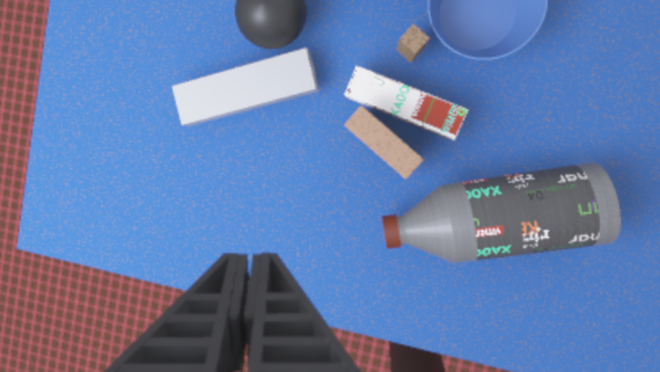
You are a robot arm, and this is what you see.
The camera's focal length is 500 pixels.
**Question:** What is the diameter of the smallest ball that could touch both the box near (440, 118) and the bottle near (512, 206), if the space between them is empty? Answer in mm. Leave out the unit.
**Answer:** 38

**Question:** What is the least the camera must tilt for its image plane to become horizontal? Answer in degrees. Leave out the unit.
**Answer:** 8

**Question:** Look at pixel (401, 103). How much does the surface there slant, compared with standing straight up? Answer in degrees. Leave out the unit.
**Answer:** 90

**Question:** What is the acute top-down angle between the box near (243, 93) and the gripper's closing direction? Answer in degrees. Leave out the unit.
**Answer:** 14

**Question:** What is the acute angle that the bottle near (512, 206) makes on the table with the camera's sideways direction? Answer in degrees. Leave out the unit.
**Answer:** 10

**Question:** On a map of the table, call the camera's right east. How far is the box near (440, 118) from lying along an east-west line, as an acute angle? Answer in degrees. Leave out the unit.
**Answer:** 23

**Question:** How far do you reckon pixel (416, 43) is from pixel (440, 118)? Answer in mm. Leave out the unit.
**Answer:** 68

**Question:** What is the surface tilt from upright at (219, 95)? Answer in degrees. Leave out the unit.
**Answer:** 90

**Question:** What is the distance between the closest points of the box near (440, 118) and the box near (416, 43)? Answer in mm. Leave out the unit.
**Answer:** 25

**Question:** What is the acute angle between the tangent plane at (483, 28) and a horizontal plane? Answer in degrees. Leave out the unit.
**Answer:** 0

